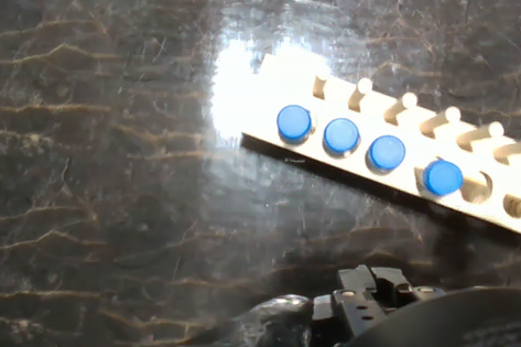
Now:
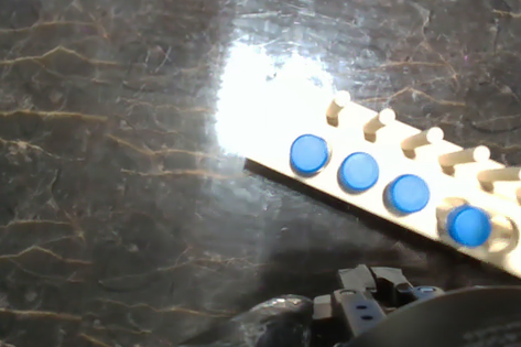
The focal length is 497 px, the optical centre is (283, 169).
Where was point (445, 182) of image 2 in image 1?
[423, 143]
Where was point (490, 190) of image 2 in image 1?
[469, 150]
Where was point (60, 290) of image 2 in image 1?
[78, 269]
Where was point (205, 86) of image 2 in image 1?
[200, 72]
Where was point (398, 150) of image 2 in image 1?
[380, 118]
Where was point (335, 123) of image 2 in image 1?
[321, 97]
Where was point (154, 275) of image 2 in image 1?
[164, 251]
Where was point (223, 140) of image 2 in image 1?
[219, 122]
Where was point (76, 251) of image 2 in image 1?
[91, 233]
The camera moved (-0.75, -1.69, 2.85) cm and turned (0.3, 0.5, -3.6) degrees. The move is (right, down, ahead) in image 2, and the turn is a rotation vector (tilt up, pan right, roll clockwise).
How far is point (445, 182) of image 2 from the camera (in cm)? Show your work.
Same point in image 1: (423, 143)
Lens distortion: small
With the camera's turn undone = (423, 143) rotated by (-0.3, -0.5, 3.6) degrees = (420, 154)
Disparity in y = 154 - 182 = -28 px
Pixels from centre = 154 - 169 = -15 px
Depth = (focal length * move down - pixels from centre * move ahead) / disparity = (497 * (-1.69) - (-15) * 2.85) / (-28) = (-839.93 - (-42.75)) / (-28) = -797.18 / (-28) = 28.5 cm
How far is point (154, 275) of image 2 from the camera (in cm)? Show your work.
Same point in image 1: (164, 251)
Lens distortion: small
With the camera's turn undone = (164, 251) rotated by (-0.3, -0.5, 3.6) degrees = (154, 246)
Disparity in y = 246 - 275 = -29 px
Pixels from centre = 246 - 169 = 77 px
Depth = (focal length * move down - pixels from centre * move ahead) / disparity = (497 * (-1.69) - 77 * 2.85) / (-29) = (-839.93 - 219.45) / (-29) = -1059.38 / (-29) = 36.5 cm
